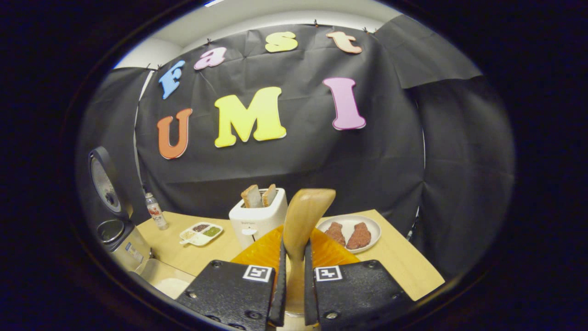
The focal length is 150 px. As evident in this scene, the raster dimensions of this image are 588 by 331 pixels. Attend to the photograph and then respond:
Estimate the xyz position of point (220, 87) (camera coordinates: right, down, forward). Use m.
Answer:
(-0.380, -0.483, 0.586)

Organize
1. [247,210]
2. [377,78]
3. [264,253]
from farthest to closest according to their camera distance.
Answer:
[377,78] → [247,210] → [264,253]

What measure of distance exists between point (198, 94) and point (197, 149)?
357 millimetres

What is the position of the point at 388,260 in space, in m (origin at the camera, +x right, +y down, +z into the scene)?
(0.226, 0.246, 0.223)

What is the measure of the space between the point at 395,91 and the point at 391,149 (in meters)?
0.36

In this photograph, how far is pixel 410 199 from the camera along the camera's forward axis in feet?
2.07

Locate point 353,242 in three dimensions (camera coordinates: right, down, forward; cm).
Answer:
(16.1, 22.3, 32.2)

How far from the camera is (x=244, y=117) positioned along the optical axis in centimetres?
61.7

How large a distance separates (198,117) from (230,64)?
392 millimetres

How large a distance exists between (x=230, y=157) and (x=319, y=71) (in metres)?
0.65

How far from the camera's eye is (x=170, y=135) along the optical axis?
59.3 cm

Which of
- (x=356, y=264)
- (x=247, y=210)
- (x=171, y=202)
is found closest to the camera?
(x=356, y=264)

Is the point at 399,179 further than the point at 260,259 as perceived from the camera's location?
Yes

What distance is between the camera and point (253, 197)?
0.38 m

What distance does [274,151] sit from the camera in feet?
2.06

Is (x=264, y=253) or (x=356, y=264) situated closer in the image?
(x=356, y=264)

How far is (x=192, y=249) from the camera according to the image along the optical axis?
317mm

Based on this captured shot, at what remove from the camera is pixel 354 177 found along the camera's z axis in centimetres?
64.2

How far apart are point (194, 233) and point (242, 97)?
70.8 cm

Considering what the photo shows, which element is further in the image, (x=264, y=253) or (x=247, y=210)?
(x=247, y=210)

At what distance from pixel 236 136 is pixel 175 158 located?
40.0cm

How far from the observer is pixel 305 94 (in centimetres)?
59.1
